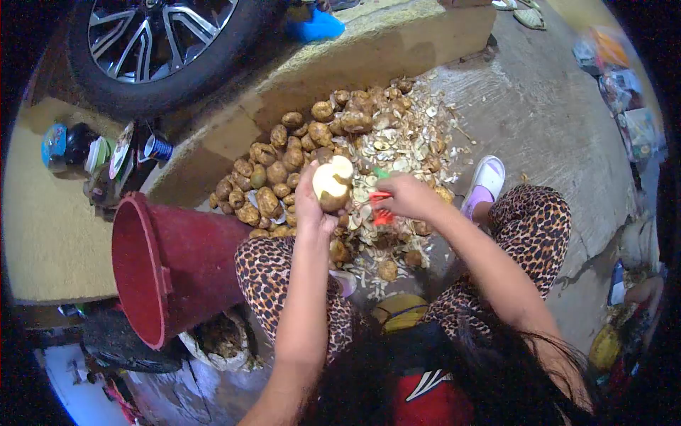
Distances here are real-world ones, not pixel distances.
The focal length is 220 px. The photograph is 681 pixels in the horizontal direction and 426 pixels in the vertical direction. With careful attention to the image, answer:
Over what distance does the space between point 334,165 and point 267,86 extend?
414mm

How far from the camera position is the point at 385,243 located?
0.699 metres

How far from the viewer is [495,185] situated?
0.572 meters

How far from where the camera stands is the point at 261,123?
0.676 metres

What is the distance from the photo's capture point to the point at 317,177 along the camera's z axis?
311 mm

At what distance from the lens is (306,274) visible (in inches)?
11.72

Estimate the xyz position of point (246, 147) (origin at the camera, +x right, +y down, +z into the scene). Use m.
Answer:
(-0.355, -0.246, 0.766)

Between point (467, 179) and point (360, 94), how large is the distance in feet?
1.533

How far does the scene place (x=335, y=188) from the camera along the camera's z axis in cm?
29.9

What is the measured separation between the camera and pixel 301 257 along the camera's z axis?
30.2cm

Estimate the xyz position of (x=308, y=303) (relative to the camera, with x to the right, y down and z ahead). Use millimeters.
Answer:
(-43, 131, 292)

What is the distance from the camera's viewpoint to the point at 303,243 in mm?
304

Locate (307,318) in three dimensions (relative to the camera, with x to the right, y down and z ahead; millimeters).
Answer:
(-46, 154, 286)

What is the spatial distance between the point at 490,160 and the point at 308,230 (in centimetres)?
64.0

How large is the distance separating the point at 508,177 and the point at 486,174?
5.22 inches

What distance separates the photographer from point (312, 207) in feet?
1.020
